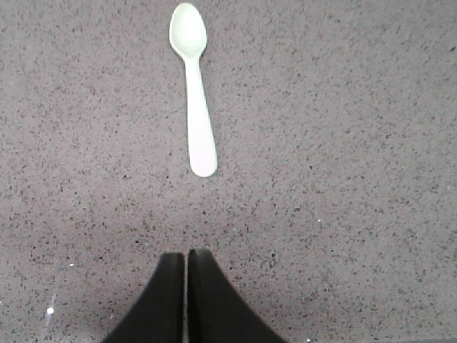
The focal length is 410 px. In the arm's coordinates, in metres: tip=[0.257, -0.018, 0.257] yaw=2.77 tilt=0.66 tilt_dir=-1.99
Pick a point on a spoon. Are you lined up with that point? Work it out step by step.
Spoon: at (187, 36)
Going straight down, the gripper lands at: (166, 286)
Gap right in the image ~ 0.014 m
Gap up in the image ~ 0.206 m
Image right, in the arm's axes = (cos(yaw), sin(yaw)) = (cos(2.77), sin(2.77)) = (-0.932, 0.363)
Image up, in the arm's axes = (-sin(yaw), cos(yaw)) = (-0.363, -0.932)
Move = gap right * image right + gap up * image up = 0.014 * (-0.932, 0.363) + 0.206 * (-0.363, -0.932) = (-0.088, -0.187) m
Target = tip + move = (0.257, -0.018) + (-0.088, -0.187) = (0.169, -0.205) m
Length of the move = sqrt((-0.088)**2 + (-0.187)**2) = 0.207 m
Lined up (within 0.02 m)? 0.207 >= 0.02, so no
